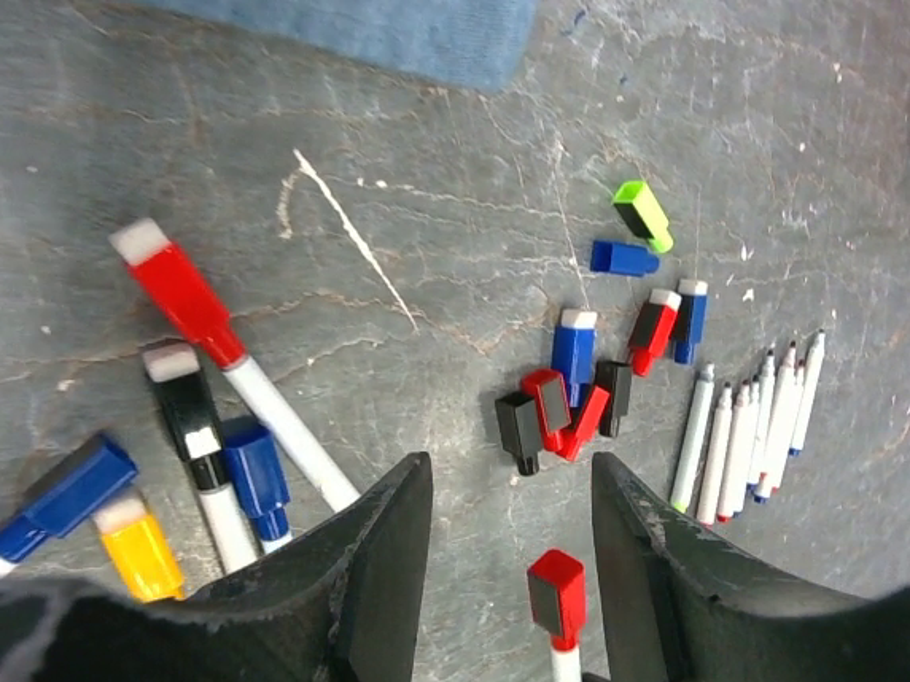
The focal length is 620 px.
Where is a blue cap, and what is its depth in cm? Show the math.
Pixel: (66, 496)
Edges: (58, 465), (94, 509)
Size in the image = √((94 − 58)² + (509 − 465)²) = 57 px
True size ≈ 1.4 cm
Distance from the camera = focal length × true size / size in the image = 620 × 1.4 / 57 = 15.2 cm
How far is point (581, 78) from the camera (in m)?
0.238
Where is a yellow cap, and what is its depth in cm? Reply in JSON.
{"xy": [139, 552], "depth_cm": 16.3}
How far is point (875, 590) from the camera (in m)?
0.606
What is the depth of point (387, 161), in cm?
19.6
